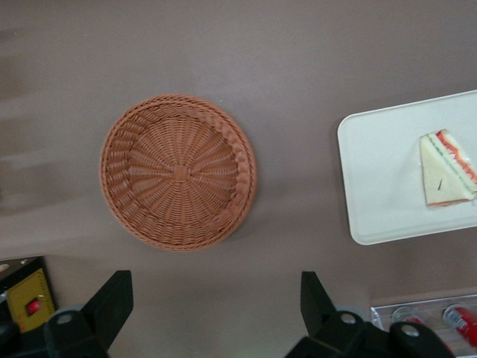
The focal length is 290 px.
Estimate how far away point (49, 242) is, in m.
0.624
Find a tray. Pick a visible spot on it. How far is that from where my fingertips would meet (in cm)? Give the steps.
Where the fingertips would meet: at (219, 275), depth ≈ 16.3 cm
Tray: at (380, 186), depth ≈ 57.3 cm
Ahead = object depth - fingertip depth = 57.3 - 16.3 = 41.0 cm
Right of the fingertips ≈ 29.1 cm
Down from the fingertips ≈ -4.5 cm
Distance = √(ahead² + right² + down²) = √(41.0² + 29.1² + (-4.5)²) = 50.5 cm
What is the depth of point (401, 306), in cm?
61.7
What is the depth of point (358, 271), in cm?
61.0
